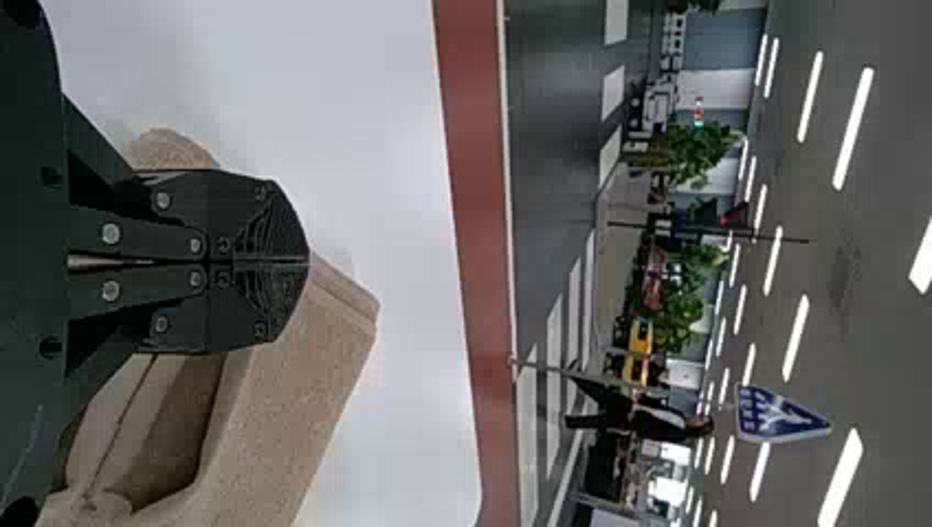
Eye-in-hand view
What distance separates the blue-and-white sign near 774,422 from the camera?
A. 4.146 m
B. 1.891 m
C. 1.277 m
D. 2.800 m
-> D. 2.800 m
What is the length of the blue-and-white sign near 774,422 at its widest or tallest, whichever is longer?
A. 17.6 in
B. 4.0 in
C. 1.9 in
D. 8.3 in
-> A. 17.6 in
